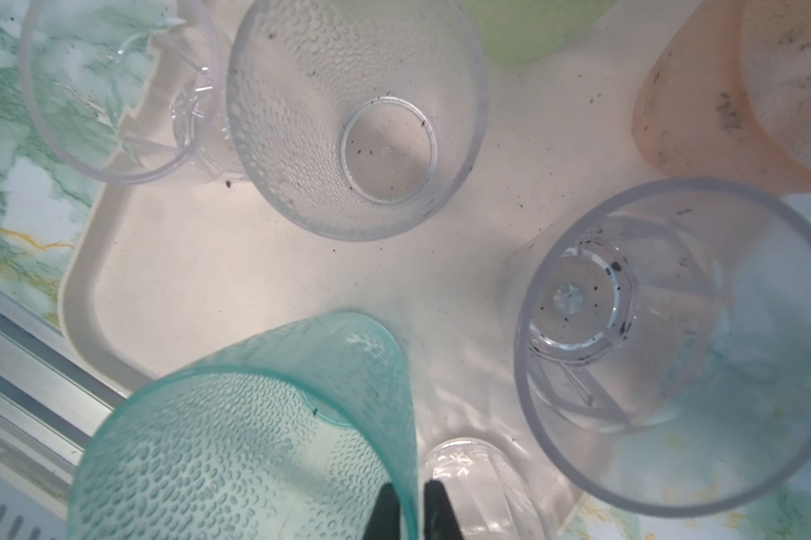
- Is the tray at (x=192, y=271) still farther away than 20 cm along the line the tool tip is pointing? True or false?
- False.
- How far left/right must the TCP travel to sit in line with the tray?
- 11 cm left.
